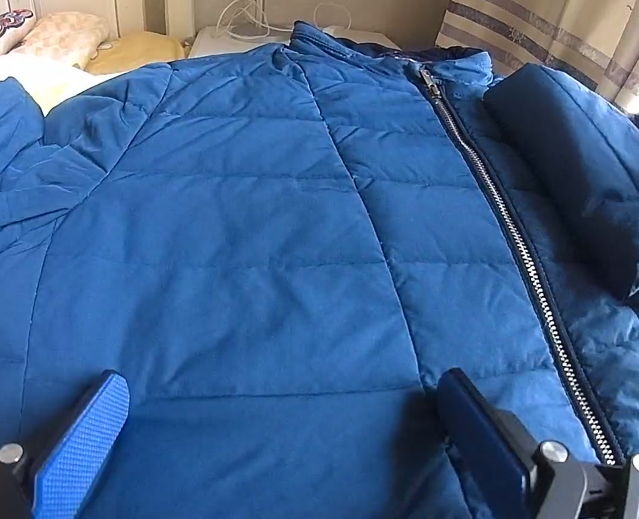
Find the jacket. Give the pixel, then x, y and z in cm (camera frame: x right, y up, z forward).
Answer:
(224,247), at (-3.6, 0.5, 13.9)

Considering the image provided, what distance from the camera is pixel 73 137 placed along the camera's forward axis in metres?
0.169

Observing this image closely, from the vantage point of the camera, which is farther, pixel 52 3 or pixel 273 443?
pixel 52 3

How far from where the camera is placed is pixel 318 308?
0.127 meters

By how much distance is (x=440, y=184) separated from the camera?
183 mm

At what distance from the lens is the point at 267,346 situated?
114 millimetres

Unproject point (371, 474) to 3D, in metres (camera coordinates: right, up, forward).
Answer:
(0.017, -0.062, 0.095)

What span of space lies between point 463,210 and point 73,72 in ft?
1.074

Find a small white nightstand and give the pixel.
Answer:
[228, 47]

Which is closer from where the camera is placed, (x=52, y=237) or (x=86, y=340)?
(x=86, y=340)

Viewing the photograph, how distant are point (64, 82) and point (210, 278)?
25.5cm

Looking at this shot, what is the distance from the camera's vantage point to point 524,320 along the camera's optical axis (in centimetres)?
13.6

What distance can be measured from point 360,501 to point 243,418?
0.043 m

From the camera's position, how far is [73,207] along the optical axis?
0.456 ft

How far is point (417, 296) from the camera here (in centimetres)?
13.7

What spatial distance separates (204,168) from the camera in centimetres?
16.6

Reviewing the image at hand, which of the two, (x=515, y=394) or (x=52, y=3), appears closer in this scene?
(x=515, y=394)

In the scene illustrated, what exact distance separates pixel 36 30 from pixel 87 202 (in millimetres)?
820

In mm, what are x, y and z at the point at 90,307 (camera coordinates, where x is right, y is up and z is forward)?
(-79, -16, 111)
